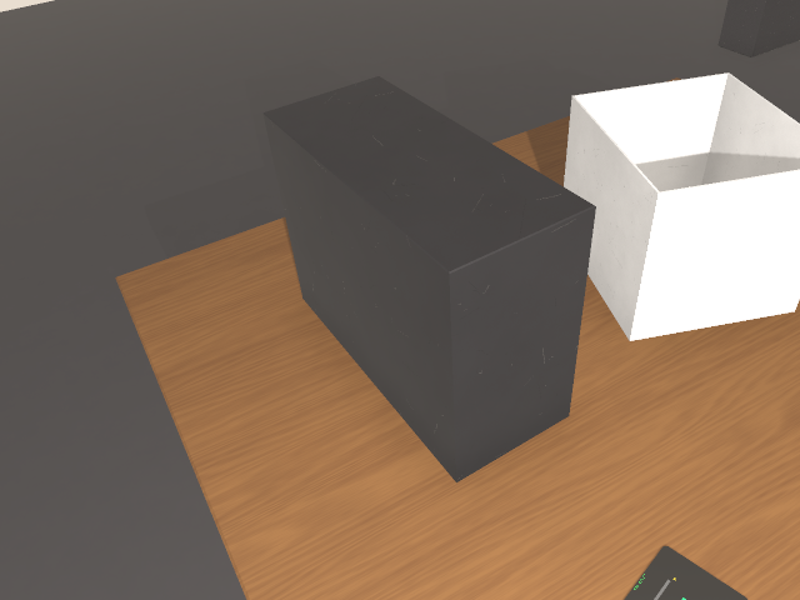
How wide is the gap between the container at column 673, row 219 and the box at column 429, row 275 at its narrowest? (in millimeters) 95 millimeters.
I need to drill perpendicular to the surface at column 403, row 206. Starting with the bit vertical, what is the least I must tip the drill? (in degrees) 0°.
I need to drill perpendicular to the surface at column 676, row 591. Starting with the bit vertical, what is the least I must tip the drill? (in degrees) 0°.
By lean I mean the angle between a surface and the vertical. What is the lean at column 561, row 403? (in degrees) 0°.
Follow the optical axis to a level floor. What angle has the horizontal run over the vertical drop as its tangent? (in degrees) 50°.
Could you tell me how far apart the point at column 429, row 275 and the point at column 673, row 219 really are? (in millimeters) 219 millimeters.
